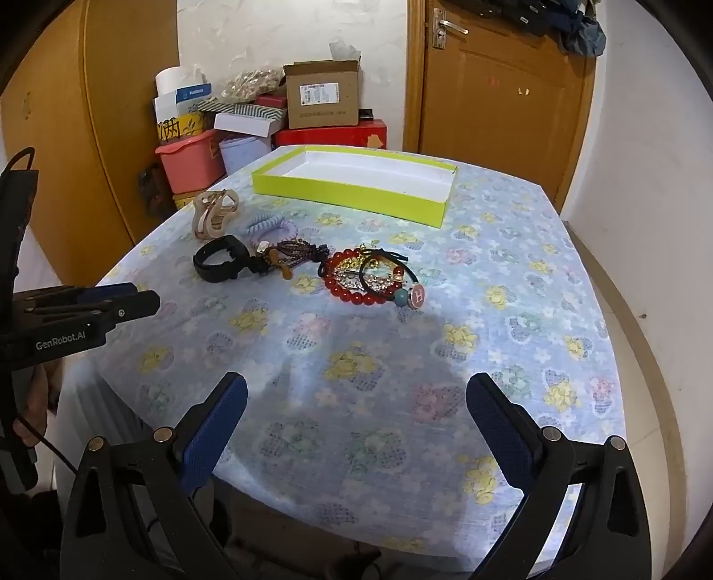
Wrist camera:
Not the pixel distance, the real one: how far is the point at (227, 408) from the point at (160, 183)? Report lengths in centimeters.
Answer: Around 105.5 centimeters
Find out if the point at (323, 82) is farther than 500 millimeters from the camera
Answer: Yep
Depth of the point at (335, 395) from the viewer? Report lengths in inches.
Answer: Around 6.5 inches
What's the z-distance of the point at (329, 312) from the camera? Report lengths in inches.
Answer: Around 8.4 inches
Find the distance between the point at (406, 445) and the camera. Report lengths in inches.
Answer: Around 5.6 inches
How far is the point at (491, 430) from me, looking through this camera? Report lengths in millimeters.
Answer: Around 79 millimeters
